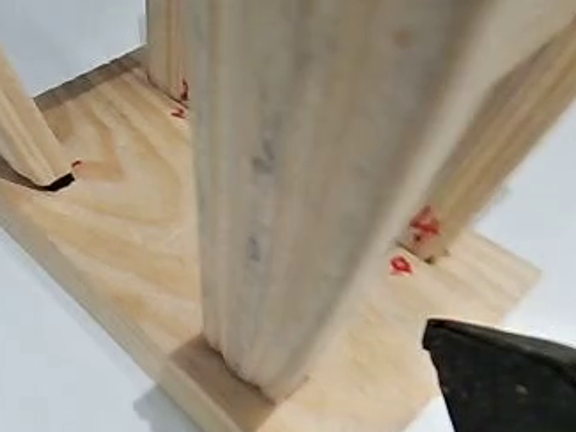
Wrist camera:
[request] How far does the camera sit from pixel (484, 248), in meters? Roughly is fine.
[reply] Roughly 0.25 m.
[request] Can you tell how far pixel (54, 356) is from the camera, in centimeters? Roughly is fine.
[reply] 20 cm or so.
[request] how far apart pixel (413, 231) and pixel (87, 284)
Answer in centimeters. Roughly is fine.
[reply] It comes to 14 cm.
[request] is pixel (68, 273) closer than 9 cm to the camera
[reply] No
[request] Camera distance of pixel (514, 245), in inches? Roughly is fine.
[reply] Depth: 11 in.
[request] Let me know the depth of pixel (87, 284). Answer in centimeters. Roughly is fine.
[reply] Pixel (87, 284) sits about 20 cm away.
